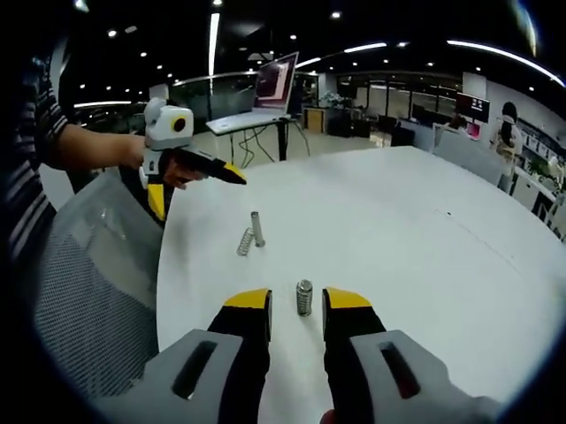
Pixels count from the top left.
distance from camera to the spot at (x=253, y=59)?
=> 399.5 cm
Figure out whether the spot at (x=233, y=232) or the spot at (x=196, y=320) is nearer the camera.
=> the spot at (x=196, y=320)
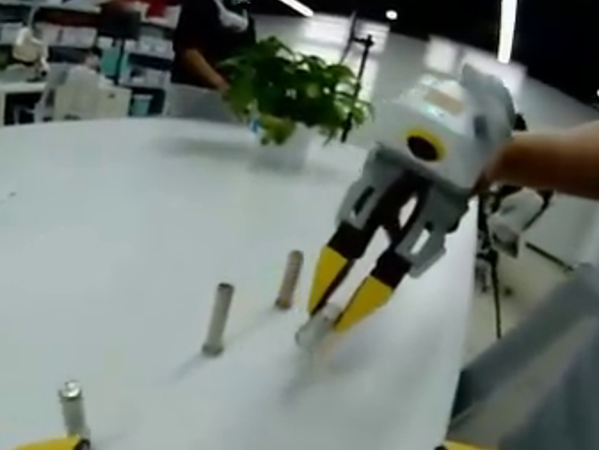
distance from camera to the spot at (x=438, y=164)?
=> 23.1 cm
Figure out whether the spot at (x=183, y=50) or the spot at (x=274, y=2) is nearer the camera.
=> the spot at (x=183, y=50)
